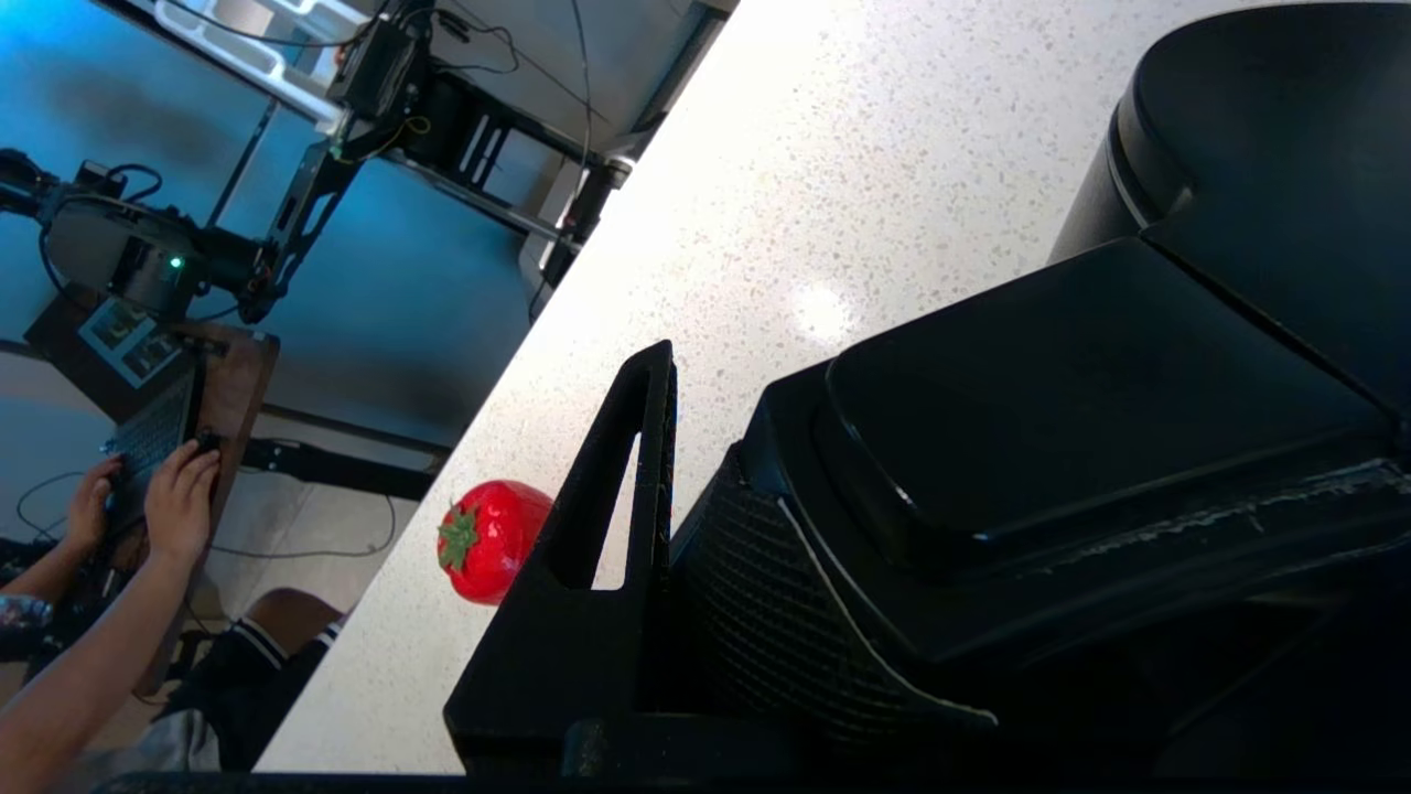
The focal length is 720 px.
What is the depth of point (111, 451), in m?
1.35
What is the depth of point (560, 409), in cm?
50.8
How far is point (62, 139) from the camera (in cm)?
117.5
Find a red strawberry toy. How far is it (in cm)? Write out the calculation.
Location: (492, 542)
Edge pixels: (457, 592), (514, 480)
Span in pixels = sqrt((514 - 457)^2 + (592 - 480)^2) = 126 px
Physical span ≈ 7.4 cm
Distance = focal length * physical span / span in pixels = 720 * 7.4 / 126 = 42.3 cm
